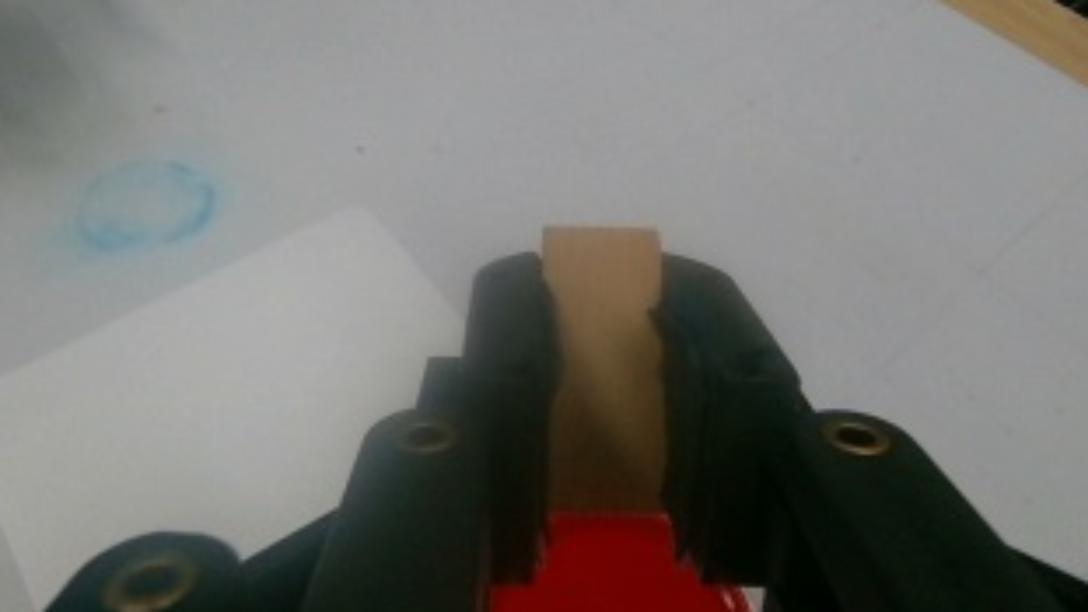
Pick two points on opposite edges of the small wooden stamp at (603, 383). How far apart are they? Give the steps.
Physical size ≈ 3.8 cm
Edges: (601, 228), (606, 511)
Apparent size = √((606 - 601)² + (511 - 228)²) = 283 px
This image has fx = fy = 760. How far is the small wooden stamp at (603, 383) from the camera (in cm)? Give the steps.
Distance from the camera = focal length · physical size / apparent size = 760 · 3.8 / 283 = 10.2 cm
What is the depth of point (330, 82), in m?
0.329
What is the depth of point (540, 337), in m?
0.088
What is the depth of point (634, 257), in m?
0.104
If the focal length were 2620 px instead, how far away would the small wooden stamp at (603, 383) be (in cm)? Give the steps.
Distance from the camera = focal length · physical size / apparent size = 2620 · 3.8 / 283 = 35.2 cm
